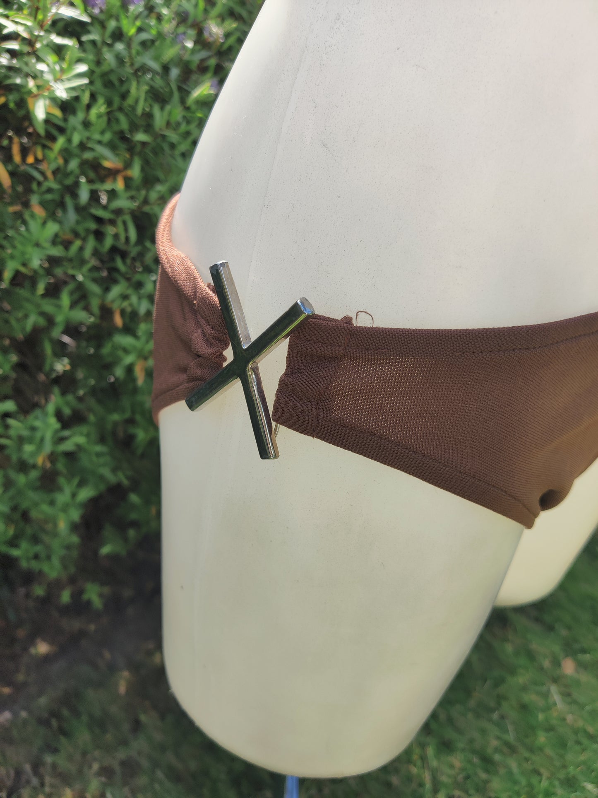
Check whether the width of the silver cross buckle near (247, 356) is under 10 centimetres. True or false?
true
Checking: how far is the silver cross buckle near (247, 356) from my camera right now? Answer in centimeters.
approx. 32.4 centimetres
